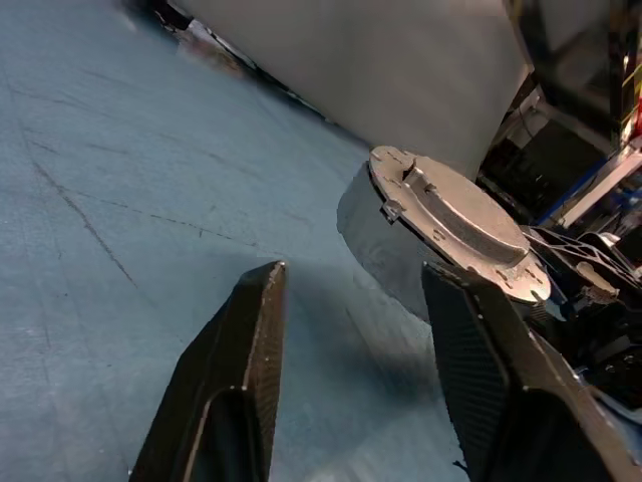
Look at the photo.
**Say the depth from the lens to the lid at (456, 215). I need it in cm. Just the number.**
15.9

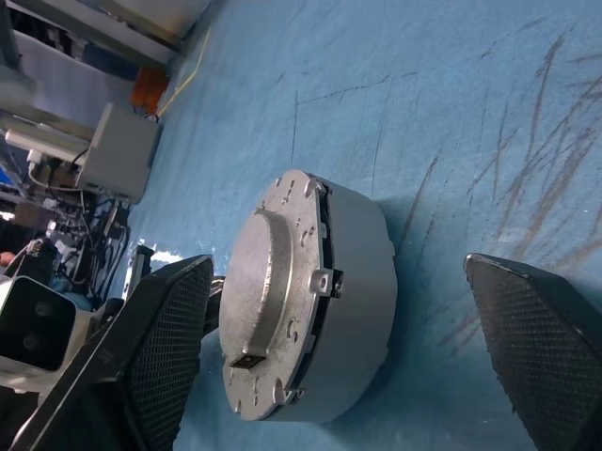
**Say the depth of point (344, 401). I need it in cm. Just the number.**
11.4

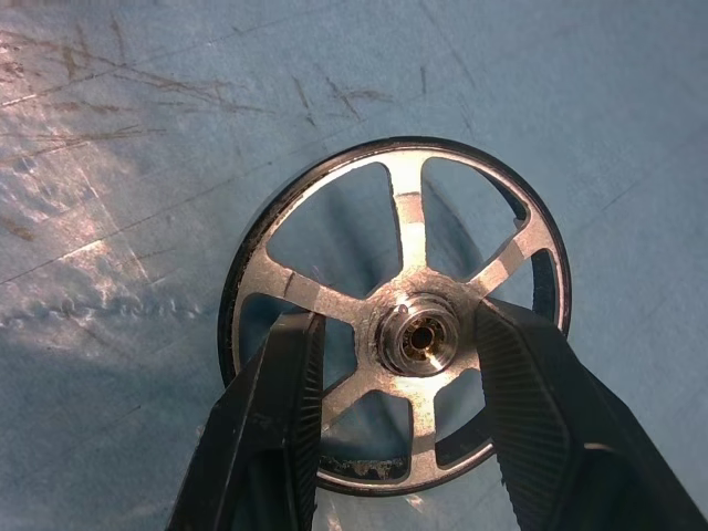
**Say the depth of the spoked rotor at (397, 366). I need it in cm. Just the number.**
9.1

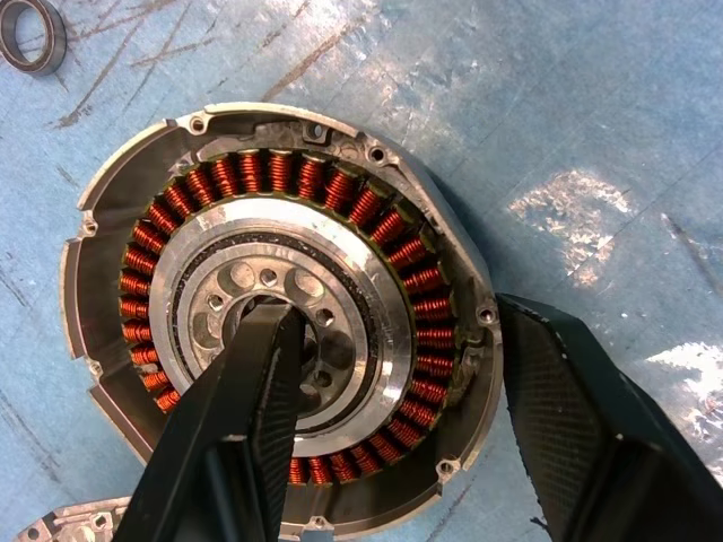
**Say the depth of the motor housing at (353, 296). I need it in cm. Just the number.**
9.2

